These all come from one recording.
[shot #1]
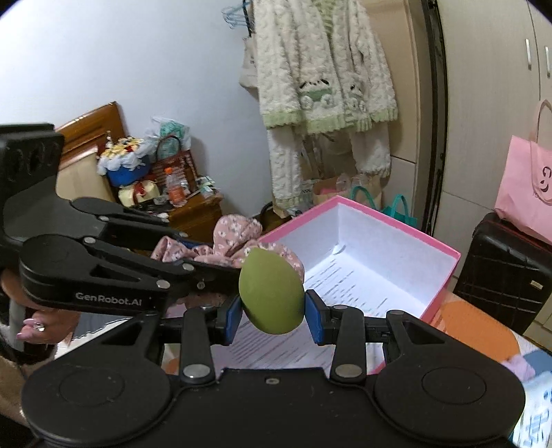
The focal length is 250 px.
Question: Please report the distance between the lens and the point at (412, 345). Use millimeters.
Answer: 61

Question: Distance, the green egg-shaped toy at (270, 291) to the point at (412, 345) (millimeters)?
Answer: 80

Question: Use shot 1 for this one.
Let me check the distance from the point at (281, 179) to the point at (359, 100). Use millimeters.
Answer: 442

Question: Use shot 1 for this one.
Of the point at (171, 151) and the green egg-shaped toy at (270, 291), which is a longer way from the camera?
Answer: point at (171, 151)

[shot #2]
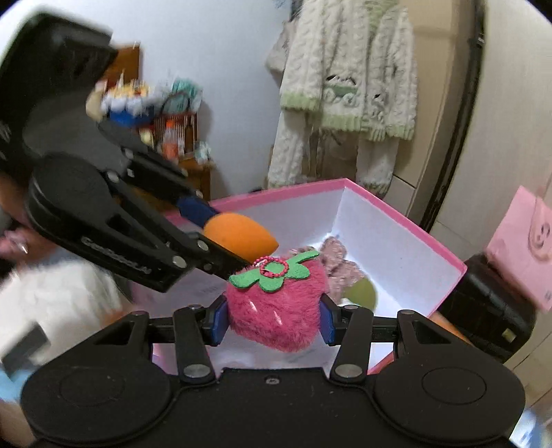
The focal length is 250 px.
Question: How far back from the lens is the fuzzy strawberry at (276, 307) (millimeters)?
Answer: 119

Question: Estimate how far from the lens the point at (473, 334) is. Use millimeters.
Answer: 578

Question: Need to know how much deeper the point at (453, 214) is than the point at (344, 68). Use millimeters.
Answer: 106

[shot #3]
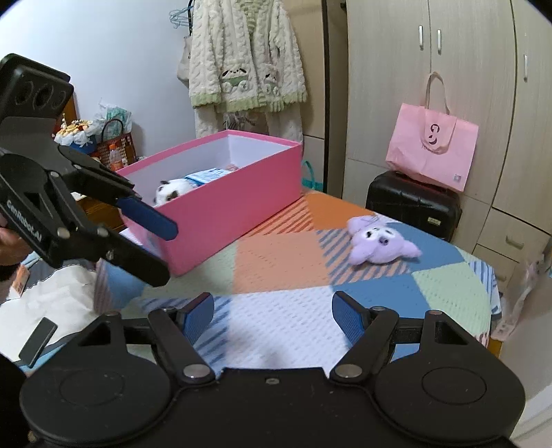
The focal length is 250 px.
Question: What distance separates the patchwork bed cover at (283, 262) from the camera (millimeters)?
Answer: 350

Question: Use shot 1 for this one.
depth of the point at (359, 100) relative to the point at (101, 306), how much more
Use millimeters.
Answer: 740

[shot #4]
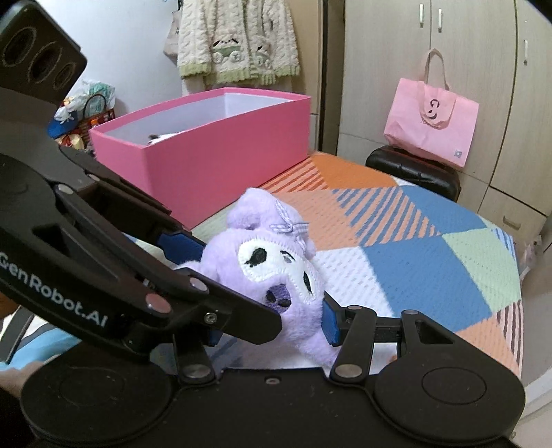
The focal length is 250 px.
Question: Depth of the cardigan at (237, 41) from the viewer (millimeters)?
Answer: 798

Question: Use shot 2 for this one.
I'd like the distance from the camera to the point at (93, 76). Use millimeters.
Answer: 102

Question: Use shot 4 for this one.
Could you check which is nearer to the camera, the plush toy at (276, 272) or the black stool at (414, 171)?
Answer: plush toy

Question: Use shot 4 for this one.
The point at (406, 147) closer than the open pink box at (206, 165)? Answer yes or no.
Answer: No.

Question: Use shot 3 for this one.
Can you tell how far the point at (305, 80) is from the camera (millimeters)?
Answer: 1128

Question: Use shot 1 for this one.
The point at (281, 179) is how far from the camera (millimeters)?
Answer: 958

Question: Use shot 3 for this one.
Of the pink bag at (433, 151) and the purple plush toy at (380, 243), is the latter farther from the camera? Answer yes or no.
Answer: No.

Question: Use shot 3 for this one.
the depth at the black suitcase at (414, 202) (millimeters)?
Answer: 783

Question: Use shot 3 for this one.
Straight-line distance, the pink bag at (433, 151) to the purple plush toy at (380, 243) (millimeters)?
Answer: 661

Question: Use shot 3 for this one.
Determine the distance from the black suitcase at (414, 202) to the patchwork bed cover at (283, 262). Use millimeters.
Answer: 660

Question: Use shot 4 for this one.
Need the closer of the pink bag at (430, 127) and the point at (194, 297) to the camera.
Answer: point at (194, 297)

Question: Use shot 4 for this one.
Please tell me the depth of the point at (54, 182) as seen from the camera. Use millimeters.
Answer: 68

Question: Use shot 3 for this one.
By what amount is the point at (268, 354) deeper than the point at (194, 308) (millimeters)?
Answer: 131

